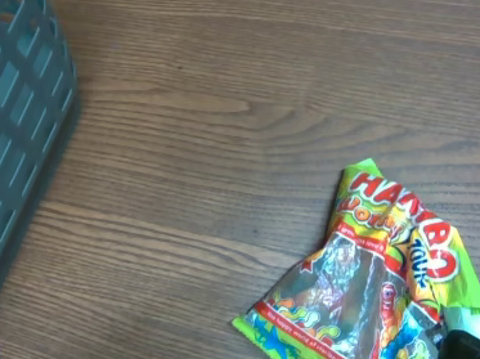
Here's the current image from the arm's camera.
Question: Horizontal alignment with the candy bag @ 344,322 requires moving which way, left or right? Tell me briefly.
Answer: Aligning the TCP with the candy bag @ 344,322 requires a shift to the right.

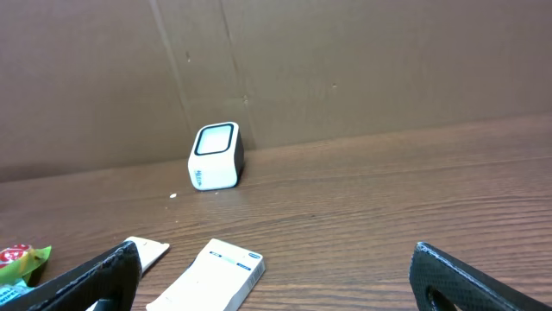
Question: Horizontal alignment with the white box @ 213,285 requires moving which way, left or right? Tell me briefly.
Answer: Aligning the TCP with the white box @ 213,285 requires a shift to the left.

